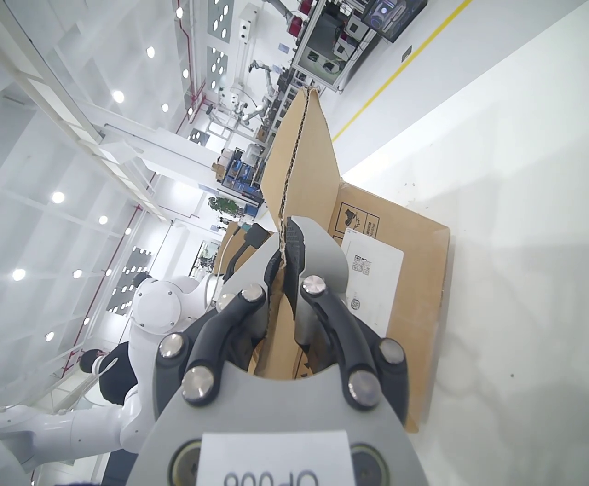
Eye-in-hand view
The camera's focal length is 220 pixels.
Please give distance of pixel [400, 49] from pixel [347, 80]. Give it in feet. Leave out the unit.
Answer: 4.5
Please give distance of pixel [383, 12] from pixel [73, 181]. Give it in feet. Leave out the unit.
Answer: 24.7
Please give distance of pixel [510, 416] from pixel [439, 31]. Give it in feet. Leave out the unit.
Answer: 7.8
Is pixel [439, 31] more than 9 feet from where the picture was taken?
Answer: No.
